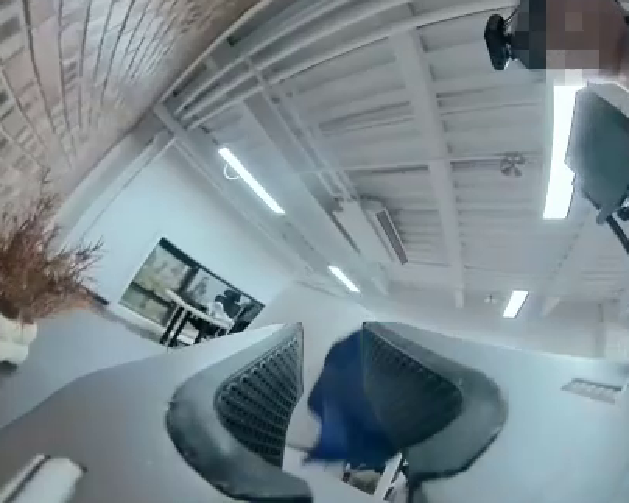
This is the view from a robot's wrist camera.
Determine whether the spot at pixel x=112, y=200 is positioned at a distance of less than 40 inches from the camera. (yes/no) No.
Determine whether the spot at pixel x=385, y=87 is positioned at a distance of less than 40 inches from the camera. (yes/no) No.
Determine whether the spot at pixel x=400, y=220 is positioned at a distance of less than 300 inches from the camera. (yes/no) Yes.
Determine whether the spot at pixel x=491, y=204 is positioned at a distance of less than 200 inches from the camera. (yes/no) Yes.
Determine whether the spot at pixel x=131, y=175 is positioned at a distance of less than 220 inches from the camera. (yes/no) Yes.
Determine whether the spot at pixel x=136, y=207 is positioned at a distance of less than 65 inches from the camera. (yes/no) No.
